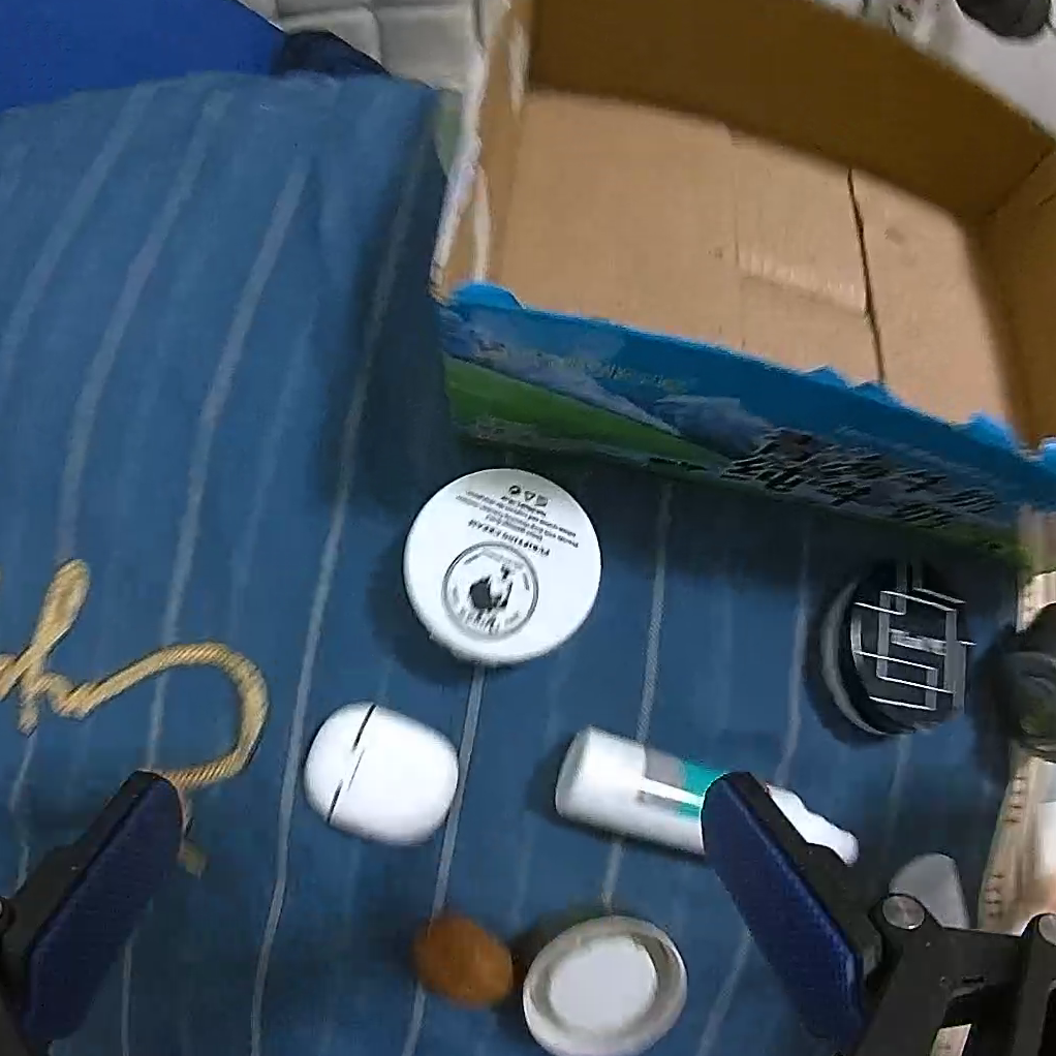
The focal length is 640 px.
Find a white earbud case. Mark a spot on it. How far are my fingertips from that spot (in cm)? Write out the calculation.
Where the fingertips would meet: pixel (437, 750), depth ~ 13.1 cm
White earbud case: pixel (380, 784), depth ~ 23.0 cm
Ahead = object depth - fingertip depth = 23.0 - 13.1 = 9.9 cm
Right of the fingertips ~ -2.1 cm
Down from the fingertips ~ 4.0 cm
Total distance = sqrt(ahead**2 + right**2 + down**2) = sqrt(9.9**2 + (-2.1)**2 + 4.0**2) = 10.9 cm
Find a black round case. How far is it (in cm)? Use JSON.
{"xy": [900, 658], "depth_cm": 22.2}
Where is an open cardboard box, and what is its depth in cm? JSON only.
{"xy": [745, 229], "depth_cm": 28.0}
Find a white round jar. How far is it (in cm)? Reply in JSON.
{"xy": [502, 565], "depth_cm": 22.7}
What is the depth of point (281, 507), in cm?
25.9
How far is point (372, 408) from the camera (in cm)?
26.5
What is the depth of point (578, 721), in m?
0.243
